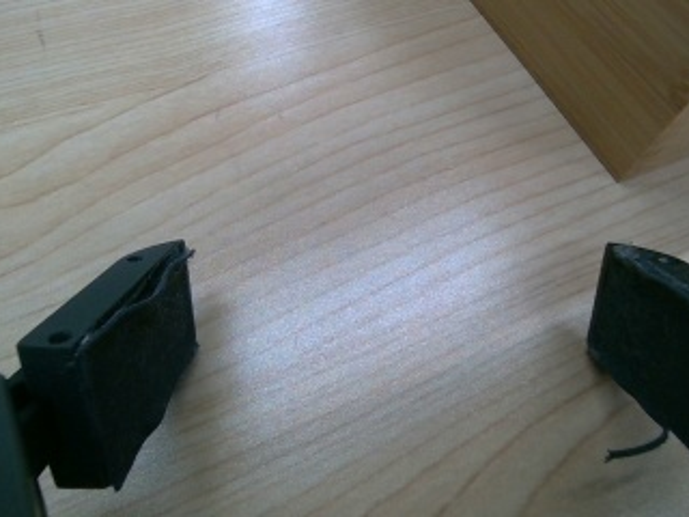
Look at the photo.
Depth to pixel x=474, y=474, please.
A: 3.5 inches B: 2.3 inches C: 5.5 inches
A
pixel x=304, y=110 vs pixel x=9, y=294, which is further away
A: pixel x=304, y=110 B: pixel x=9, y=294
A
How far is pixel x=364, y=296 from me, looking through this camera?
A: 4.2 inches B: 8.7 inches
A
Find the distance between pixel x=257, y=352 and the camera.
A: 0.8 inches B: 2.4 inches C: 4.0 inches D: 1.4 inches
C
